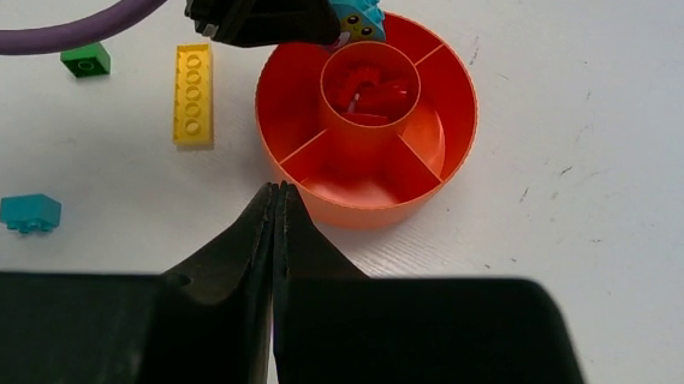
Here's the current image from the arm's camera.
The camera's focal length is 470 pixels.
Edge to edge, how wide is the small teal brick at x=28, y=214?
3.0 cm
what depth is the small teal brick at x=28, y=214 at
35.3 cm
